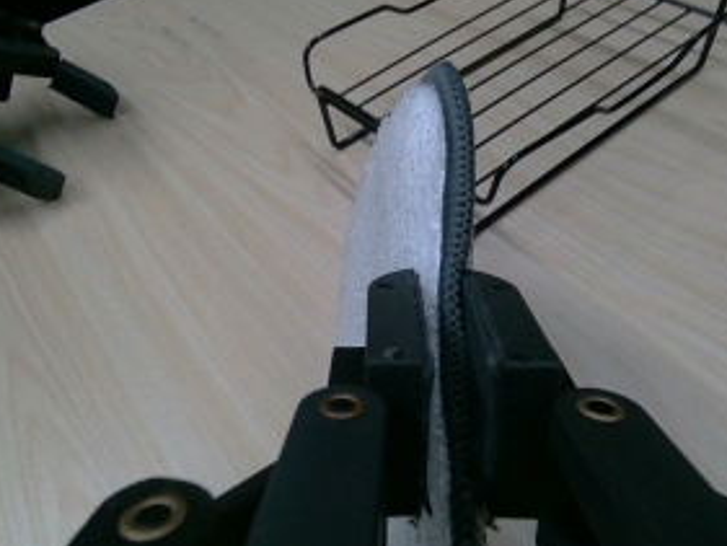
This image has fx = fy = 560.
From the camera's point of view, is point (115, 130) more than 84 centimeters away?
No
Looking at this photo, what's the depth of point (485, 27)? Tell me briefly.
The camera is separated from point (485, 27) by 38.8 centimeters.
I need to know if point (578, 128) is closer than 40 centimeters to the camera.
Yes
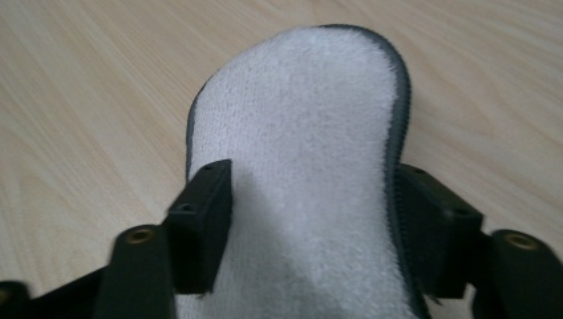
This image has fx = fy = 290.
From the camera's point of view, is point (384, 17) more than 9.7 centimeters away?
Yes
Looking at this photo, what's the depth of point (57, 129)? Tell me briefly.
The camera is separated from point (57, 129) by 15.2 centimeters.
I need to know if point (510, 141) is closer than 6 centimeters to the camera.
No
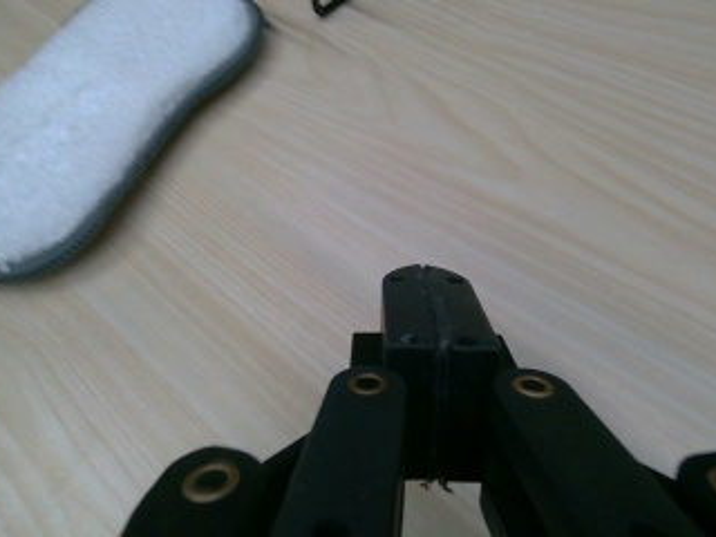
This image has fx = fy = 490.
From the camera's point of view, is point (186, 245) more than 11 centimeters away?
Yes
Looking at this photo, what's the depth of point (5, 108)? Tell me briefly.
The camera is separated from point (5, 108) by 21.1 centimeters.
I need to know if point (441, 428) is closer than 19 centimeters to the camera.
Yes
